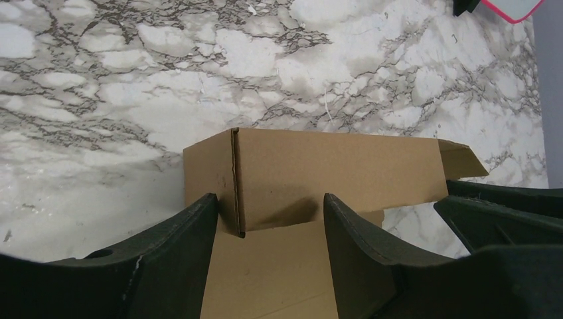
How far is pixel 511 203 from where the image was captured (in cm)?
20.9

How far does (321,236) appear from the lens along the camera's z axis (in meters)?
0.279

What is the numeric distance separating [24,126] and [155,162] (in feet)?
0.253

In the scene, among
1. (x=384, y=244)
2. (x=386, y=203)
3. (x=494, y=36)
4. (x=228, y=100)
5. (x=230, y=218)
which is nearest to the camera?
(x=384, y=244)

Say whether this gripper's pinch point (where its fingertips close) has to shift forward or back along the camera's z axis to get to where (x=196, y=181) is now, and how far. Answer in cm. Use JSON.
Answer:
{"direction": "forward", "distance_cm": 4.1}

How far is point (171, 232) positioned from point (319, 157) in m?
0.092

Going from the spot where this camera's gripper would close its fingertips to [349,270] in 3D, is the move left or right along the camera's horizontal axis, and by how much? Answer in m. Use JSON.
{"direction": "right", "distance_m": 0.028}

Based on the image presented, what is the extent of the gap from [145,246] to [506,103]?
628mm

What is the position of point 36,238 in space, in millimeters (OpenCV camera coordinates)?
(-153, 46, 175)

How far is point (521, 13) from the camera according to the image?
45.5 cm

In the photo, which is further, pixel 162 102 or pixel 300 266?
pixel 300 266

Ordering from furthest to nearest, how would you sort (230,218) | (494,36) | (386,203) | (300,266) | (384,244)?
(494,36) → (300,266) → (386,203) → (230,218) → (384,244)

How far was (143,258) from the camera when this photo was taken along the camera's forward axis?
0.225 feet

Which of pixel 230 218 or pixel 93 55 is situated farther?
pixel 93 55

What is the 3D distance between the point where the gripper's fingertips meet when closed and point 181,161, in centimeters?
10.4

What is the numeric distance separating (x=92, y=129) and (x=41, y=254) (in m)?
0.083

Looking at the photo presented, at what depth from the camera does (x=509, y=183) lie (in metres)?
0.505

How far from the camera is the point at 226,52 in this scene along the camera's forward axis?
0.795 feet

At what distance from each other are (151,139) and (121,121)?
2.3cm

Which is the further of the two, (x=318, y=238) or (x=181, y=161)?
(x=318, y=238)

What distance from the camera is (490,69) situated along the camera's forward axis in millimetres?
483

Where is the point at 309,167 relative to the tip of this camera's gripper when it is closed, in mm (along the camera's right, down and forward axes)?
(21, -16, 7)

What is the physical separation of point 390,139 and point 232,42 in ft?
0.503

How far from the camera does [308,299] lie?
10.59 inches

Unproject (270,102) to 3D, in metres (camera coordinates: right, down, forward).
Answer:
(-0.012, -0.055, 0.263)

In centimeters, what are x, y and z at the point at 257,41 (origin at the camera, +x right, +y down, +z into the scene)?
(-2.4, -10.9, 25.8)

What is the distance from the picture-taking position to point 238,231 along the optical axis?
0.133m
